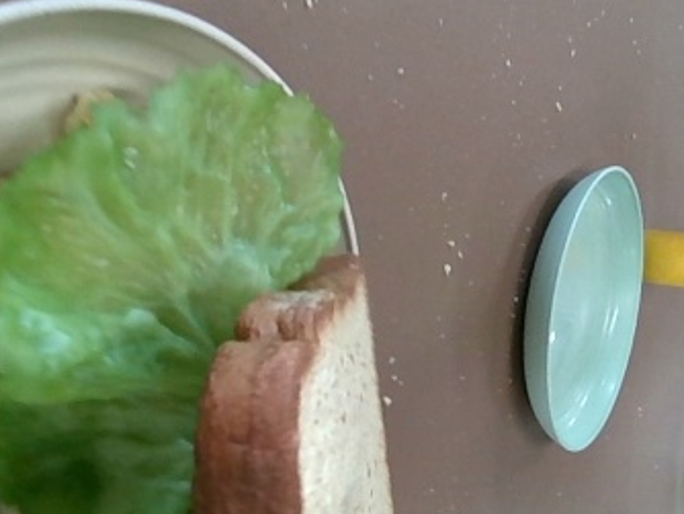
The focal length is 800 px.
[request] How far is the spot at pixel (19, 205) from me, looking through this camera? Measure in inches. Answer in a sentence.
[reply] Along the camera's viewing axis, the spot at pixel (19, 205) is 6.3 inches out.
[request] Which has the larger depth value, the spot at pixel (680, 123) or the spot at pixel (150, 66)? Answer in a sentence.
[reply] Between the spot at pixel (150, 66) and the spot at pixel (680, 123), the one that lies farther from the camera is the spot at pixel (680, 123).
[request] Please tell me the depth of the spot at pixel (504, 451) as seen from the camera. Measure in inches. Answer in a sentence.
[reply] The spot at pixel (504, 451) is at a depth of 19.4 inches.
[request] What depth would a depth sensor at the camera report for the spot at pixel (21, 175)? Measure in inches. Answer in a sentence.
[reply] In camera coordinates, the spot at pixel (21, 175) has a depth of 6.4 inches.
